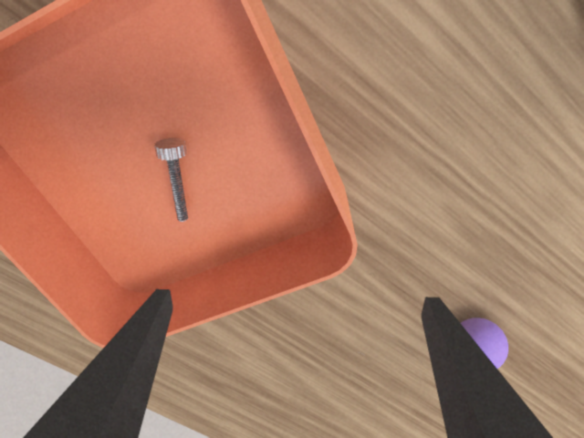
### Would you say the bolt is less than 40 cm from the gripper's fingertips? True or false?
true

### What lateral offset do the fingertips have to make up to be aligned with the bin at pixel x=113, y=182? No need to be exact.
left by 13 cm

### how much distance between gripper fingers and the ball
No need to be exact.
25 cm

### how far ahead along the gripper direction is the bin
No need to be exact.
16 cm

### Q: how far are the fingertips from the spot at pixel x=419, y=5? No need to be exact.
19 cm

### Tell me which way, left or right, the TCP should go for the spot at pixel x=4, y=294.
left

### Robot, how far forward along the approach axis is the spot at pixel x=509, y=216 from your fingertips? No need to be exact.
17 cm

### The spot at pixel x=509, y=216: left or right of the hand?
right

